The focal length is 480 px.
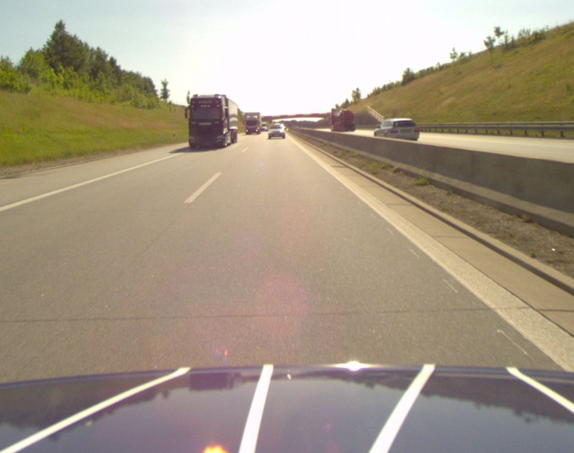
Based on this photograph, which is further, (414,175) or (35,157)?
(35,157)

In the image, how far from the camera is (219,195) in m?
11.1

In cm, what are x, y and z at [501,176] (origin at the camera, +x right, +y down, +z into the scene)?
(341, -84, 774)

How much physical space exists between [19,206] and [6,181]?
287 inches

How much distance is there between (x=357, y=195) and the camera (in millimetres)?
10643

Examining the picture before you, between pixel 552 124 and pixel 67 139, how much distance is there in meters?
31.9

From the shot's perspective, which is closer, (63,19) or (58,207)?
(58,207)

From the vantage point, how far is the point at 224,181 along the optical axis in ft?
44.9

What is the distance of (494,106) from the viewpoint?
46021 mm

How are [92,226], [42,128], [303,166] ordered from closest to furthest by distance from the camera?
[92,226] < [303,166] < [42,128]

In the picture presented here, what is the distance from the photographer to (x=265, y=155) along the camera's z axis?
24233 mm

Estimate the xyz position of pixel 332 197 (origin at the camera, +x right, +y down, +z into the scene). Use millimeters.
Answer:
(981, -706, 10592)

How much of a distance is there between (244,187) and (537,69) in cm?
4976

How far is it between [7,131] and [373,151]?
19.1 m

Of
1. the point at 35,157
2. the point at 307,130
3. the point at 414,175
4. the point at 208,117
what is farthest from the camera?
the point at 307,130

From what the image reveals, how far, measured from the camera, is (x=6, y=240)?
24.3ft

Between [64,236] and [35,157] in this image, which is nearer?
[64,236]

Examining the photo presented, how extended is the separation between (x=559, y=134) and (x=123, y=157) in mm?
26076

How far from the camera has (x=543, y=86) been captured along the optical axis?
42.2 metres

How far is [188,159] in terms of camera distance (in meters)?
22.9

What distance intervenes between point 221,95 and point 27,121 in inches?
484

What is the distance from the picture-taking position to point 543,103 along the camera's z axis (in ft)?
124

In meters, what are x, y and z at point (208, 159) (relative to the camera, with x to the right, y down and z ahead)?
(-3.82, -3.27, 22.50)
